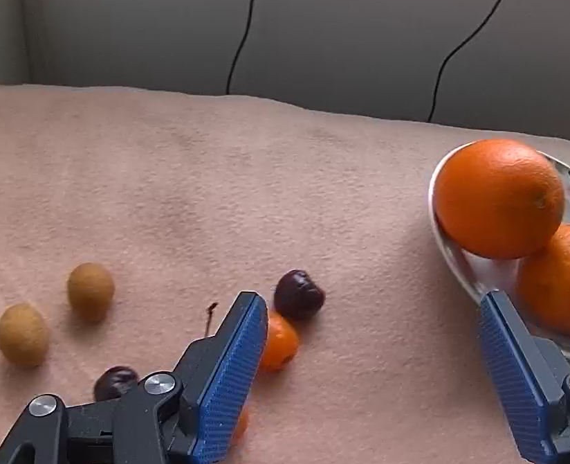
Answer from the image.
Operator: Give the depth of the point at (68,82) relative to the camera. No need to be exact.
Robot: About 45 centimeters from the camera.
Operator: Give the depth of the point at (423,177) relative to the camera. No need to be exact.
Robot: About 29 centimeters from the camera.
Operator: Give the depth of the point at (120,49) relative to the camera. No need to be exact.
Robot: About 42 centimeters from the camera.
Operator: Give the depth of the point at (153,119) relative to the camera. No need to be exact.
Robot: About 29 centimeters from the camera.
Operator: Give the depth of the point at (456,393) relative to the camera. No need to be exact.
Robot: About 19 centimeters from the camera.
